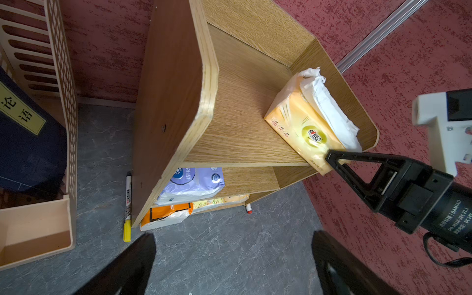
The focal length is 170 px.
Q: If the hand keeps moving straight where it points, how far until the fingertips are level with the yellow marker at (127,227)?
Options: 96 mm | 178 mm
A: 178 mm
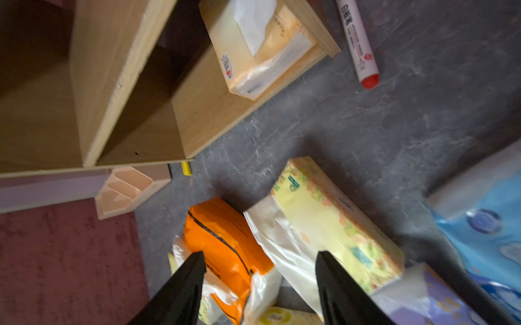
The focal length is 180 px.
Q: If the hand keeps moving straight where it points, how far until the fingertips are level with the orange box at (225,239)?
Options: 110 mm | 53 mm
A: 110 mm
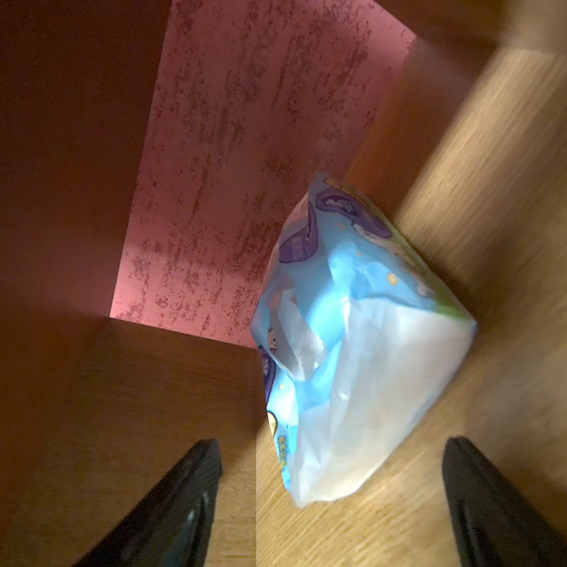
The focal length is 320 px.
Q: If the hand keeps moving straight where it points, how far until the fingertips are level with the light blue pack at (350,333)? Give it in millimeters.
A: 19 mm.
